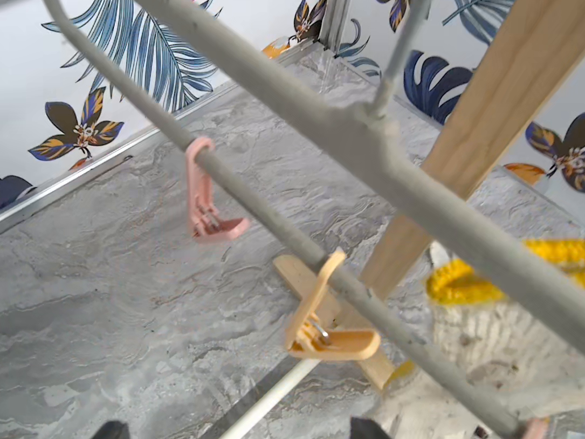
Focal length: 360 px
Quick one: depth of the spot at 281,162 (centimeters)? Digits only.
55.4
Does the gap between the lens and the spot at 135,185 exceed 70 cm?
no
camera to the spot at 549,75 distance pls
Measure in centimeters. Digits only.
14.4
Which is at a greater distance from the camera, the spot at 93,94 or the spot at 0,110?
spot at 93,94
